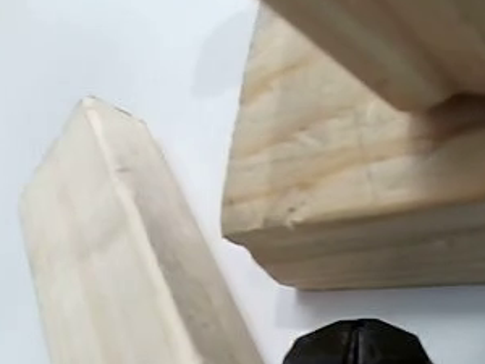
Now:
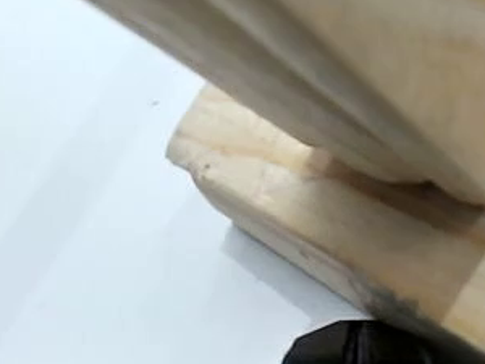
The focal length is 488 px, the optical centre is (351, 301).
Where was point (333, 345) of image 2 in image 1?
on the gripper
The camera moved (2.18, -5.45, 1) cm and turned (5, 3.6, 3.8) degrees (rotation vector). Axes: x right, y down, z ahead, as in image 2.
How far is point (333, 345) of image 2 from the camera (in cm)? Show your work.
Match in image 1: it moves with the camera, so can't triangulate
Estimated depth ≈ 8.3 cm
